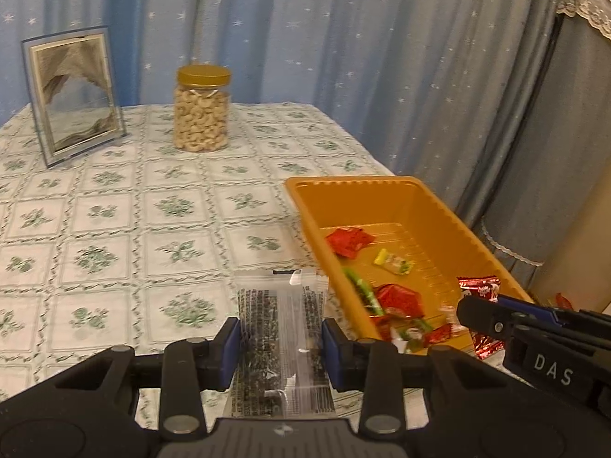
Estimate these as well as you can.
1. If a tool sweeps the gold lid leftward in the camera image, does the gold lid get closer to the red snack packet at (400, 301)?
no
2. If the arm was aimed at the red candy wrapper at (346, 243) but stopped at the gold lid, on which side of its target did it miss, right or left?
left
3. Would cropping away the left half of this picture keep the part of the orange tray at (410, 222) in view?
yes
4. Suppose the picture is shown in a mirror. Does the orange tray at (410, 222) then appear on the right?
no
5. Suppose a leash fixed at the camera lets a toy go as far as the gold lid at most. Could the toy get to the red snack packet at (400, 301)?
yes
